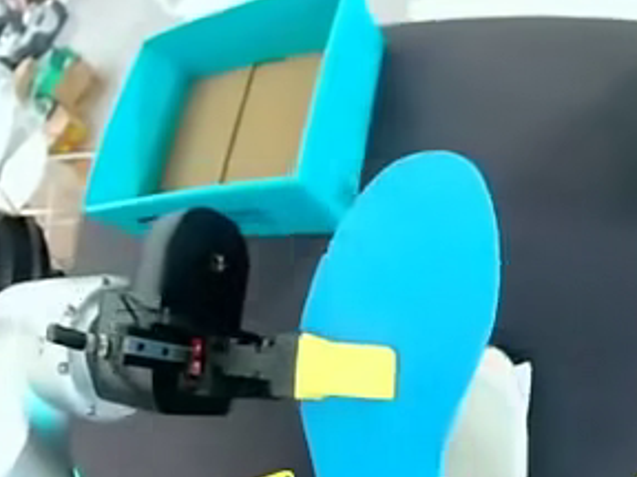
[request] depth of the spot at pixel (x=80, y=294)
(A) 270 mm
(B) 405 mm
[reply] (A)
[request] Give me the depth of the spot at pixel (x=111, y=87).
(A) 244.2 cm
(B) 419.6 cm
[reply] (A)
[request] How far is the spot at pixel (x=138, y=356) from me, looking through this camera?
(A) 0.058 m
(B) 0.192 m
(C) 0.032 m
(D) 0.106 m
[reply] (B)
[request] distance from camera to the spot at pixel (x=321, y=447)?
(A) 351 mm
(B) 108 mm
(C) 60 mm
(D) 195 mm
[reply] (D)
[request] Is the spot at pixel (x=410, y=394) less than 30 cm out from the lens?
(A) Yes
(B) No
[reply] (A)
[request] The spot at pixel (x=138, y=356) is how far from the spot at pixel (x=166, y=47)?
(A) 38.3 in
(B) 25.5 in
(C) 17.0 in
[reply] (B)
